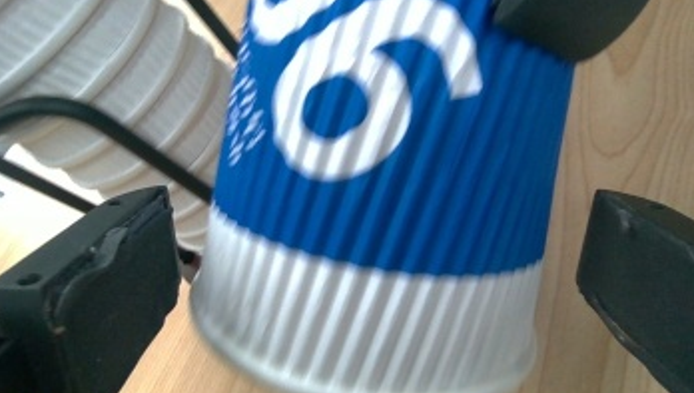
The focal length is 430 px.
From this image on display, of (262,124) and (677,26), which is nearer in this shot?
(262,124)

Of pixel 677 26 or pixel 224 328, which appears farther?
pixel 677 26

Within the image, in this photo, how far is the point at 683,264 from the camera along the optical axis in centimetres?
6.5

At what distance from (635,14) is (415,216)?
0.04 meters

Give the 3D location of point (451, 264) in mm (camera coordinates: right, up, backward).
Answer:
(16, -10, -65)

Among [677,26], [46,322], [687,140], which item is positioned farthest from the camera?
[677,26]

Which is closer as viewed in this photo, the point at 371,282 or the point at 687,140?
the point at 371,282

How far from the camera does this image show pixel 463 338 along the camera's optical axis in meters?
0.07

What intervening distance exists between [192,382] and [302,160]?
18.3 cm

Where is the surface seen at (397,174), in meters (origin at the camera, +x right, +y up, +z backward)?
(0.007, 0.003, -0.063)

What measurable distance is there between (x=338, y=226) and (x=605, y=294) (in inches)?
2.13

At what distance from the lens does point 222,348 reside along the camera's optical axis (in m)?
0.07

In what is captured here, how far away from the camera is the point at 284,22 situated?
0.07 meters

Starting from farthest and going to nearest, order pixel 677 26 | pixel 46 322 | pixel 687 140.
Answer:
1. pixel 677 26
2. pixel 687 140
3. pixel 46 322

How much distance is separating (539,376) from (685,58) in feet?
0.46

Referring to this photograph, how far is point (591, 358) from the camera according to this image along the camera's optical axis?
0.14 metres

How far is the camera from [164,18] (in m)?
0.15

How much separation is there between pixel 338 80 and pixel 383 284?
0.100ft

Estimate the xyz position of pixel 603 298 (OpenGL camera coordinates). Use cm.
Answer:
(4.8, -1.9, -8.0)

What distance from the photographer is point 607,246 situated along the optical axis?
8.0 cm

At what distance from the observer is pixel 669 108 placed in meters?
0.17

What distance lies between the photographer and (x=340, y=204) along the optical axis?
0.06 meters

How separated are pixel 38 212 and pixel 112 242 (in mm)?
370
